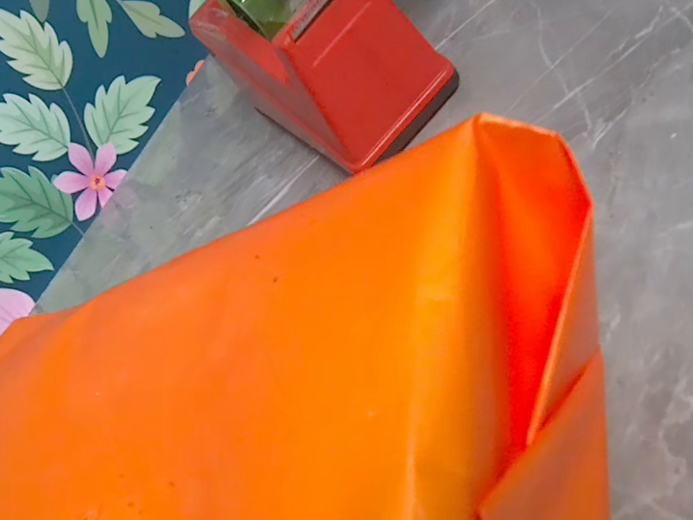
**Question:** how far away is the paper near (205, 461) from the camera in this shot
**Answer:** 0.113 metres

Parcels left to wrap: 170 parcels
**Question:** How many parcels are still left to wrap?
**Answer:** 170 parcels

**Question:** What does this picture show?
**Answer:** It shows an orange-wrapped item with folded ends on a grey marbled surface, near a red tape dispenser and a dark floral sheet.

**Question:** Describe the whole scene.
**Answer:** A large item covered in shiny orange wrapping fills the lower part of the view, with its end folded over on the right. Behind it, a red tape dispenser stands on a grey marbled surface. At the upper left is a dark blue sheet printed with green leaves and pink flowers.

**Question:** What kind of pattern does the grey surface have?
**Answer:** It has a marble-like pattern with pale veins.

